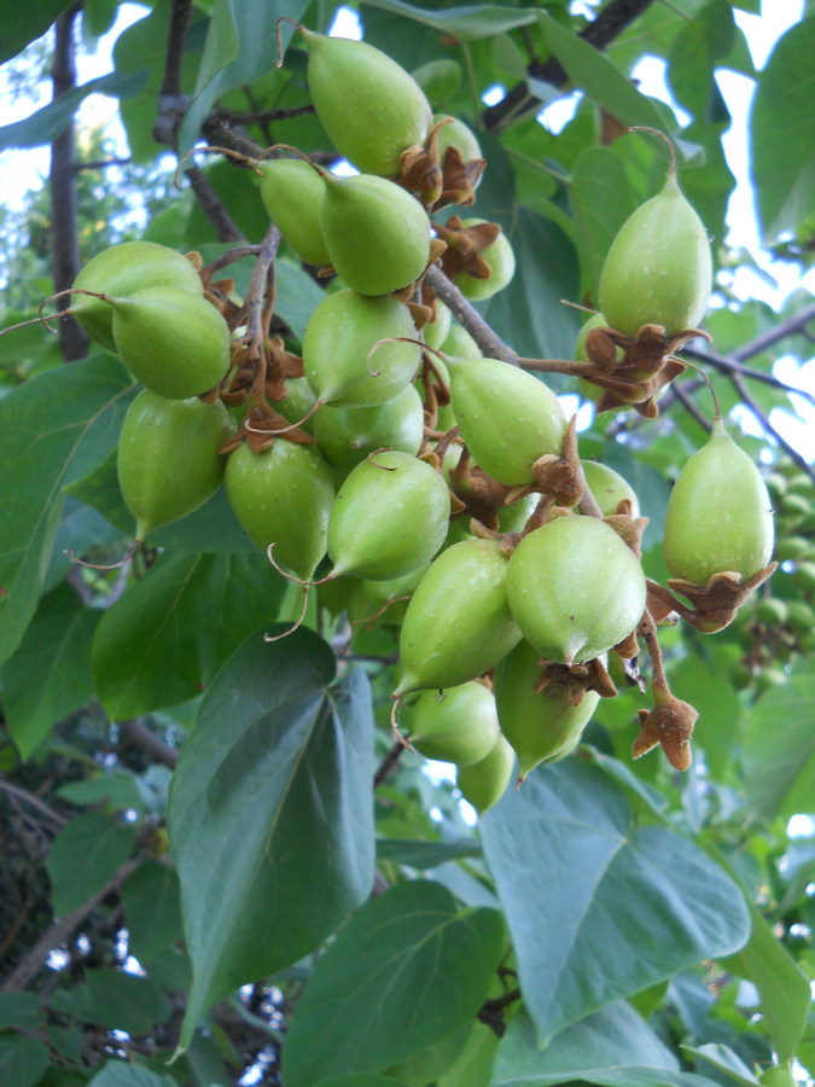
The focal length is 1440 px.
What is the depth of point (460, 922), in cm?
50.2
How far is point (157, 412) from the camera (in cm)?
33.1
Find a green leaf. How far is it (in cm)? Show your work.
Location: (269, 813)
Edges: (186, 1045), (306, 632)
Span in the image = sqrt((306 - 186)**2 + (1045 - 632)**2) = 430 px
True span ~ 11.8 cm
Distance from the camera = focal length * true span / span in the image = 1440 * 11.8 / 430 = 39.5 cm
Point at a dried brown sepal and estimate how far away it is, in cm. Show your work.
Location: (634, 366)
Edges: (591, 382), (709, 338)
Span in the image = sqrt((709 - 591)**2 + (382 - 338)**2) = 126 px
True span ~ 2.9 cm
Distance from the camera = focal length * true span / span in the image = 1440 * 2.9 / 126 = 33.1 cm
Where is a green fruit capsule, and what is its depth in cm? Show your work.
Location: (719, 515)
Edges: (705, 583), (721, 420)
Span in the image = sqrt((721 - 705)**2 + (583 - 420)**2) = 164 px
True span ~ 3.4 cm
Distance from the camera = focal length * true span / span in the image = 1440 * 3.4 / 164 = 29.9 cm
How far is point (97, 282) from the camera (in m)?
0.330
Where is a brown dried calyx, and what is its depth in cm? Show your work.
Location: (664, 710)
Edges: (646, 608), (675, 768)
Span in the image = sqrt((675 - 646)**2 + (768 - 608)**2) = 163 px
True span ~ 3.5 cm
Distance from the camera = focal length * true span / span in the image = 1440 * 3.5 / 163 = 30.9 cm
